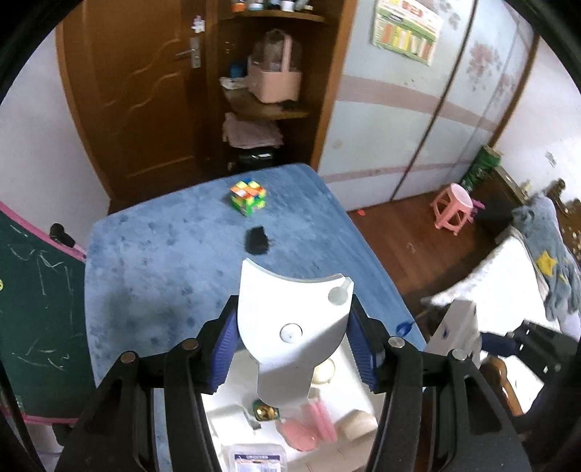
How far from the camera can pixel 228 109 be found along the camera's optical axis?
3.667 ft

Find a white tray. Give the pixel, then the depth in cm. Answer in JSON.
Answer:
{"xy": [225, 407], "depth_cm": 27.8}

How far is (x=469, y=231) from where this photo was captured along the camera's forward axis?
1.553 meters

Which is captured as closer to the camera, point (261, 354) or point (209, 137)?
point (261, 354)

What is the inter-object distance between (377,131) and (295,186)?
2.197 feet

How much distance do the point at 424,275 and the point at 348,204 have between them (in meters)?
0.682

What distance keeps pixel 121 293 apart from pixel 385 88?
3.696 ft

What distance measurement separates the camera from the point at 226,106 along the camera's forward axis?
1096 mm

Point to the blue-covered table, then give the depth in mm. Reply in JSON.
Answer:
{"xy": [156, 261], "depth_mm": 405}

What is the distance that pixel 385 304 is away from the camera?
1.348ft

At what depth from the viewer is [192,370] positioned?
0.213 feet

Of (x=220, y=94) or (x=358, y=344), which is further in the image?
(x=220, y=94)

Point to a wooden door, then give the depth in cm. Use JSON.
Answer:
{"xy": [138, 90], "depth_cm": 77.4}

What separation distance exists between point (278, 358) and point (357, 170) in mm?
1174

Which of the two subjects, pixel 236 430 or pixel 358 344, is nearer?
pixel 358 344

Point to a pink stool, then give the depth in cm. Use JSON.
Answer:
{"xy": [454, 207], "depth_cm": 131.3}

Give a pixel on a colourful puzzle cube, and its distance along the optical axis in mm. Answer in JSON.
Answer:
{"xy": [248, 198], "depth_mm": 454}

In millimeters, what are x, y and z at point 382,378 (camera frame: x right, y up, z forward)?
(31, -47, 62)

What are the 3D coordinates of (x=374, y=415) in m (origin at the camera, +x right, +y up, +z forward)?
(0.145, -0.304, 0.285)

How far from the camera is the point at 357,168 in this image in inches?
43.69

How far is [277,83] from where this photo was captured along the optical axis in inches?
27.99

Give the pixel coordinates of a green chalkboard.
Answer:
(33, 290)

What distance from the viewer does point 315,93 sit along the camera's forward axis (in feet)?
2.307
